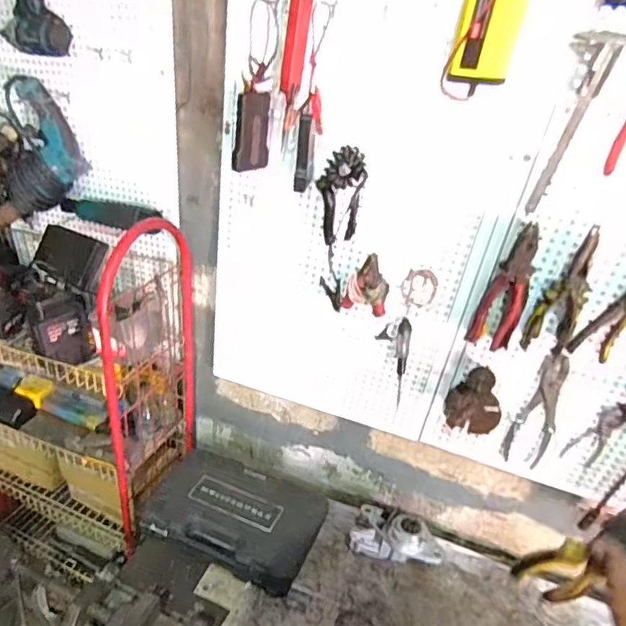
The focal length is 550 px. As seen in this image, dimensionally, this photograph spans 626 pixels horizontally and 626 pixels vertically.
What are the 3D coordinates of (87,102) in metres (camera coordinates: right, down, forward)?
(-0.473, -0.422, 1.159)

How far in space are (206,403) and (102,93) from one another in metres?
0.797

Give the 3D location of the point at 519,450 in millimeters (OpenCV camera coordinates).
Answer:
(395, 287, 1178)

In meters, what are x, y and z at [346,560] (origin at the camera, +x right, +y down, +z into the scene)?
(0.072, 0.568, 1.219)

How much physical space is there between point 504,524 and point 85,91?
1.313m

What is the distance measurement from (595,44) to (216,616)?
111.0cm

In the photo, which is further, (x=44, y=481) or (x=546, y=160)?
(x=44, y=481)

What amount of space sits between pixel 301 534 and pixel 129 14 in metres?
1.072

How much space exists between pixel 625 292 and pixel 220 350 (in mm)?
800

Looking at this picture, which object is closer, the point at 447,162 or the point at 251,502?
the point at 447,162

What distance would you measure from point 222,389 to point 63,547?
0.819 m

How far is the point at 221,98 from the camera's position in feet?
3.614

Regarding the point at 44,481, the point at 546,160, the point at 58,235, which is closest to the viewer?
the point at 546,160

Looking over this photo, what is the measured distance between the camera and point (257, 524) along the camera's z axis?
1.190 meters

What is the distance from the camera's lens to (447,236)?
1.060 metres

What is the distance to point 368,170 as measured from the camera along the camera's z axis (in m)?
1.020

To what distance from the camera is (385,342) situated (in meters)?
1.165

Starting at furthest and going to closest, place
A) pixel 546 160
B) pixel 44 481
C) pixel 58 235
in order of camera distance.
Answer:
pixel 44 481, pixel 58 235, pixel 546 160

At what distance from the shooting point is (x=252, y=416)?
4.772ft

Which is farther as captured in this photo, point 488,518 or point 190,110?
point 488,518

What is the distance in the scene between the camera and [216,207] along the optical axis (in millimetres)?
1209

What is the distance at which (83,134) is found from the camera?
46.94 inches

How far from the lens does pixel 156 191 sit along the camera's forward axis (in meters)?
1.228
